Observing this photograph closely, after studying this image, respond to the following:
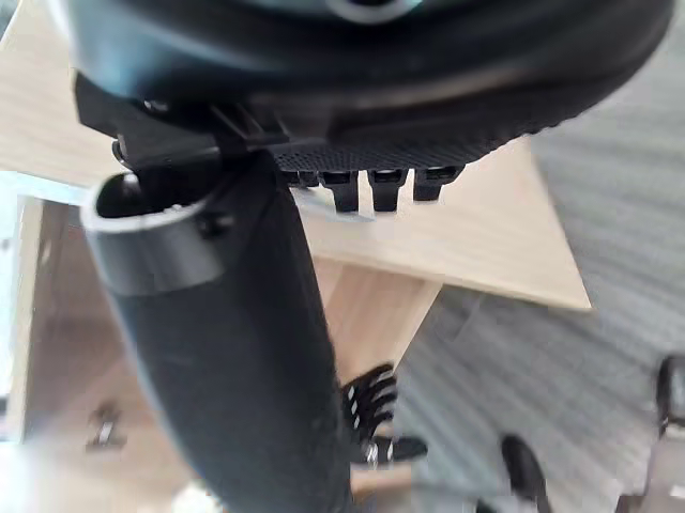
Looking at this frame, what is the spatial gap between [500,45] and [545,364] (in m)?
0.81

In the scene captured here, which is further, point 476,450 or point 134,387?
point 476,450

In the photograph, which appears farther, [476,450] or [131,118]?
[476,450]

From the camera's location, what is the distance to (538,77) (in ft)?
0.14

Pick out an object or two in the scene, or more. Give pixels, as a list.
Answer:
- door [470,234]

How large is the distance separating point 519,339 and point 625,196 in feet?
1.19

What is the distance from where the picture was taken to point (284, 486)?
0.07 metres

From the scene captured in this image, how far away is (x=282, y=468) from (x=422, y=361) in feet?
3.00

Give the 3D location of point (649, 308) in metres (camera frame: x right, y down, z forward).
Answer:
(0.547, 0.087, 0.585)

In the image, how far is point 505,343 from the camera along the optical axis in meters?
0.76

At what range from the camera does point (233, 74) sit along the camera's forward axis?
42 mm

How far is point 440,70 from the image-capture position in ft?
0.14

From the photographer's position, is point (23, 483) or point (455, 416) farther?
point (455, 416)

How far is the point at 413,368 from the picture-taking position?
93.5cm

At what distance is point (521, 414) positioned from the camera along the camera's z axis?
2.327ft

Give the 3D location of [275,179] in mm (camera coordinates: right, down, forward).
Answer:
(-14, -15, 60)

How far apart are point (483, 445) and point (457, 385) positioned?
5.44 inches

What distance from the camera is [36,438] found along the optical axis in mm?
517
